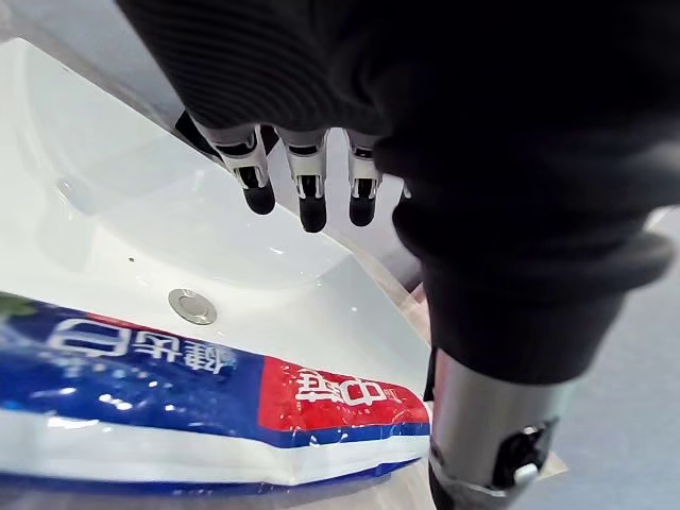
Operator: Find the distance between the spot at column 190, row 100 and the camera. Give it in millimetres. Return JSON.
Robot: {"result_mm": 78}
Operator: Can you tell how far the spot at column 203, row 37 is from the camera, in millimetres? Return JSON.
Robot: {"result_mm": 59}
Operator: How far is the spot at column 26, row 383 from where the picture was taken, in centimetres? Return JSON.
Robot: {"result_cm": 6.6}
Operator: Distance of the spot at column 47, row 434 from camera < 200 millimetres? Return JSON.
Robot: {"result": true}
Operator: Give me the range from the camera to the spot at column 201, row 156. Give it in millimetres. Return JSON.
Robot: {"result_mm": 357}
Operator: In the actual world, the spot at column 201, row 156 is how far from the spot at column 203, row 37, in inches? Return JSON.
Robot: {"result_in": 13.3}
